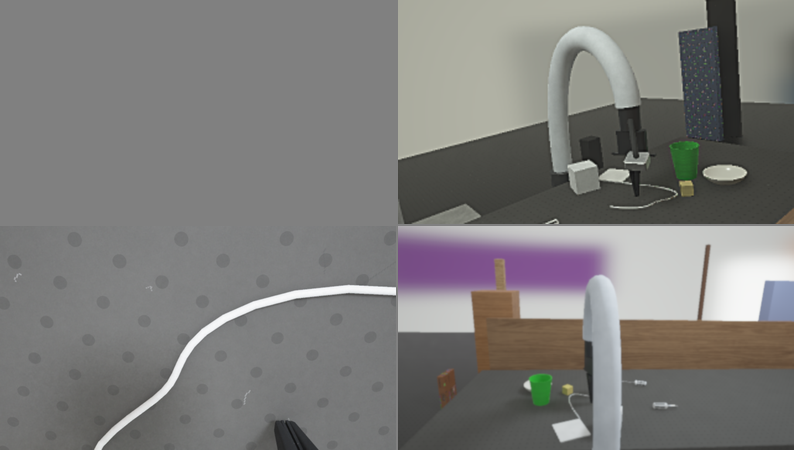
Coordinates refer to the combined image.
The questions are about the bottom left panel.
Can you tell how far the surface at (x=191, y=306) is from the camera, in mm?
Approximately 121 millimeters.
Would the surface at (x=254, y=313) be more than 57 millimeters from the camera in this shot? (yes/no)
Yes
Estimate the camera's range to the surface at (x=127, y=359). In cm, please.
That's 12.9 centimeters.
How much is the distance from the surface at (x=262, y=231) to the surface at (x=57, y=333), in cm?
~9.7 centimeters
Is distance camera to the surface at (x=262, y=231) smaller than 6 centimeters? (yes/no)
No
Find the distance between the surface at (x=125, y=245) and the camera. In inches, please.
It's 4.4 inches away.
